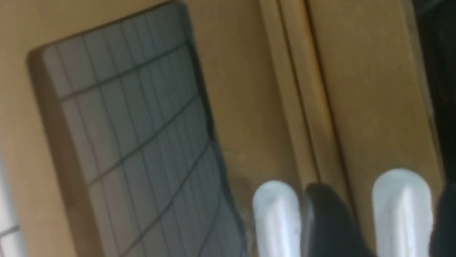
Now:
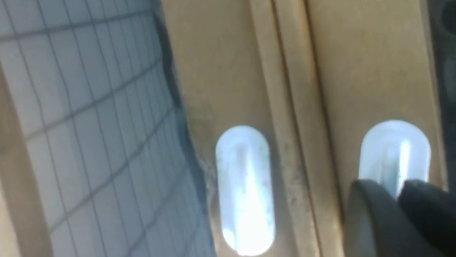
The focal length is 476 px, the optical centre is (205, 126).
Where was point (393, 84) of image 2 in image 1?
[400, 144]
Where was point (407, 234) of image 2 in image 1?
on the gripper
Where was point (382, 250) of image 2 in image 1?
on the gripper
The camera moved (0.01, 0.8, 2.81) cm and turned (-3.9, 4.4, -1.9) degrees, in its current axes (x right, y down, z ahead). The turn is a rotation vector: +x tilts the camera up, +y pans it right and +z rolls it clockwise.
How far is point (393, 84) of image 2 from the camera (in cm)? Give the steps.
Match in image 1: (400, 144)
Lens distortion: small
Without the rotation = (400, 144) rotated by (3.9, -4.4, 1.9) degrees = (358, 117)
Disparity in x = 358 - 393 = -35 px
Pixels from centre = 358 - 205 = 153 px
Depth = (focal length * move right - pixels from centre * move ahead) / disparity = (476 * 0.01 - 153 * 2.81) / (-35) = (4.76 - 429.93) / (-35) = -425.17 / (-35) = 12.1 cm
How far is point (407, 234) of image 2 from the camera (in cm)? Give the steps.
Match in image 1: it moves with the camera, so can't triangulate
Estimated depth ≈ 8.9 cm
